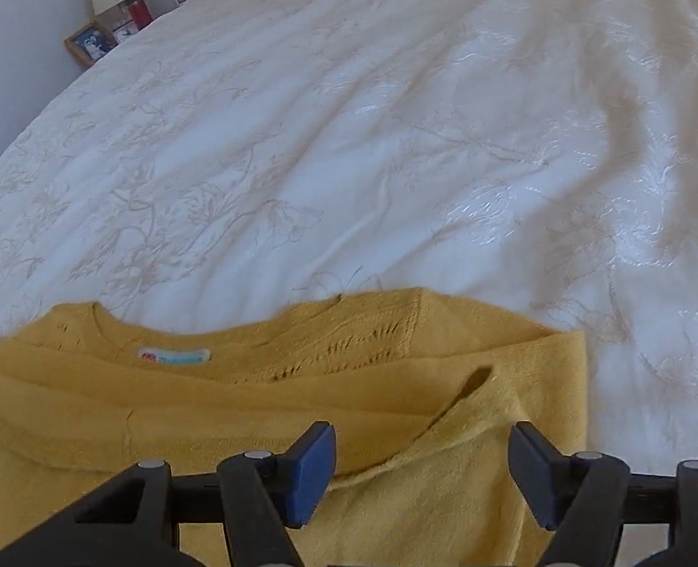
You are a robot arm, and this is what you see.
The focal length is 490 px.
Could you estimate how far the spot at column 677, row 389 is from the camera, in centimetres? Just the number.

16.7

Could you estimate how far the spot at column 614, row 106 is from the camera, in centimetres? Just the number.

31.4

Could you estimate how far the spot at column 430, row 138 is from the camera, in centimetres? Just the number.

32.9

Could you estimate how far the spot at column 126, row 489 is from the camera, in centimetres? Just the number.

8.3

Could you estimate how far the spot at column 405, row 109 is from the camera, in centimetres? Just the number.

37.1

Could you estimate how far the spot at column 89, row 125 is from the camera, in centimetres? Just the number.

65.2

